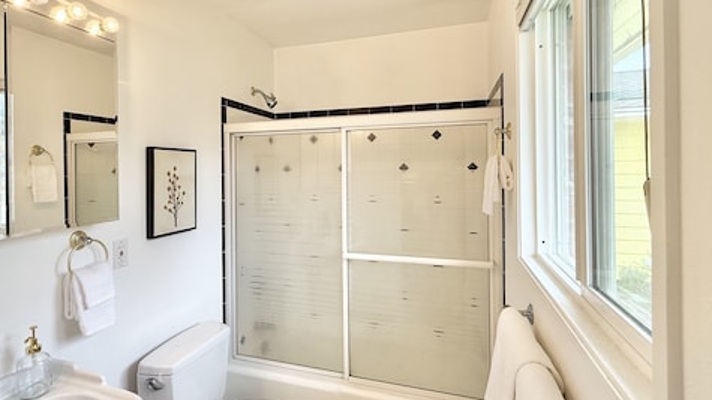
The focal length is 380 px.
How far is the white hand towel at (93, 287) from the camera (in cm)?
145.4
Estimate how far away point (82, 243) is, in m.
1.48
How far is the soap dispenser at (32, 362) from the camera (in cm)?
127.1
